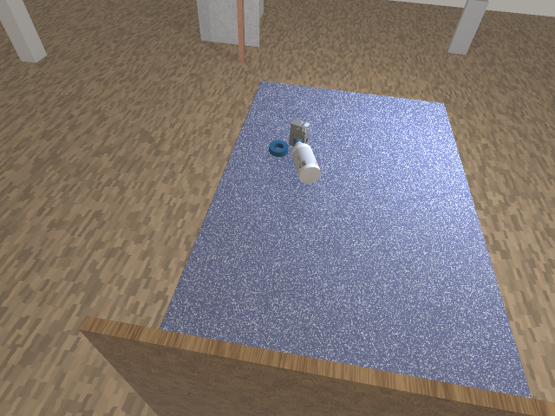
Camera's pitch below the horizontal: 48°
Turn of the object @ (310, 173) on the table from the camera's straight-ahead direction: 14°
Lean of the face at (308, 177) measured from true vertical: 0°
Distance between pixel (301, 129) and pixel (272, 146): 4 inches
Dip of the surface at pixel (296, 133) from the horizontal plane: 90°
